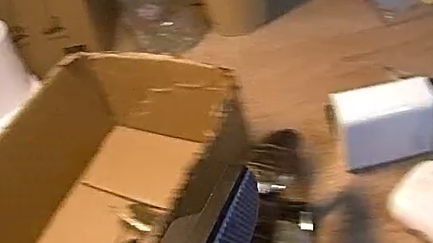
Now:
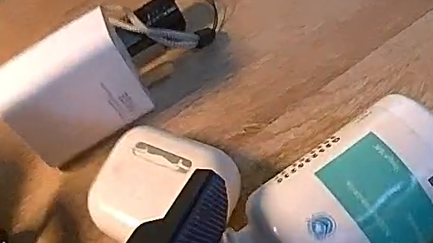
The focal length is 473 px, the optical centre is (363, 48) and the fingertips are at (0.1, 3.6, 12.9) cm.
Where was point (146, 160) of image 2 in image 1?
out of view
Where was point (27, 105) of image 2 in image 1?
[364, 125]
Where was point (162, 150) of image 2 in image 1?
out of view
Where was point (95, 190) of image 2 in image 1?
[397, 193]
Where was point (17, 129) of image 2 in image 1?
[347, 138]
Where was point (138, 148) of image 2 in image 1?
out of view
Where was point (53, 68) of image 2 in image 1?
[389, 107]
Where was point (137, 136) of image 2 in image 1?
out of view
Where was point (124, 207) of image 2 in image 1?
[424, 209]
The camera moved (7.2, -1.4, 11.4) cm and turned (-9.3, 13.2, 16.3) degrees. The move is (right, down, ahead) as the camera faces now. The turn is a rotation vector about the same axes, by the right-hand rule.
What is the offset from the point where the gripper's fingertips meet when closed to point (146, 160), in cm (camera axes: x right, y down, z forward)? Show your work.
In image 1: out of view, so can't triangulate
Depth: about 14.5 cm
Right of the camera: about -7.4 cm
Down from the camera: about 3.8 cm
From the fingertips = (right, down, depth) - fingertips = (-7.4, 3.8, 14.5) - (0.1, 3.6, 12.9) = (-7.5, 0.2, 1.6) cm
If I closed now, would that point be between the fingertips? no
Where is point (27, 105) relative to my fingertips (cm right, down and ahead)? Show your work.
In image 1: (364, 125)
Lens distortion: too large to triangulate
Depth: about 14.2 cm
Right of the camera: about -12.5 cm
Down from the camera: about 2.1 cm
From the fingertips = (right, down, depth) - fingertips = (-12.5, 2.1, 14.2) - (0.1, 3.6, 12.9) = (-12.6, -1.5, 1.3) cm
If I closed now, would that point be between the fingertips? no
